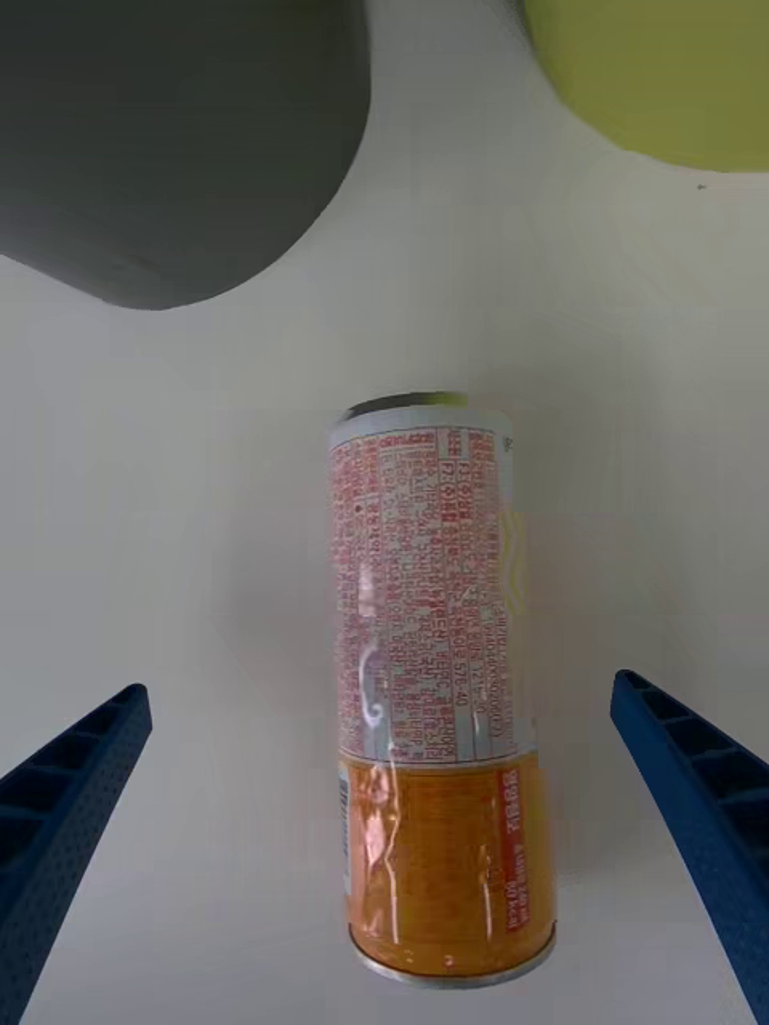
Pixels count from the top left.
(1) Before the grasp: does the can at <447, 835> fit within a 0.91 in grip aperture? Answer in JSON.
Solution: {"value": false}
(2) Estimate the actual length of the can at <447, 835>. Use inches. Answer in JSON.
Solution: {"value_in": 5.2}
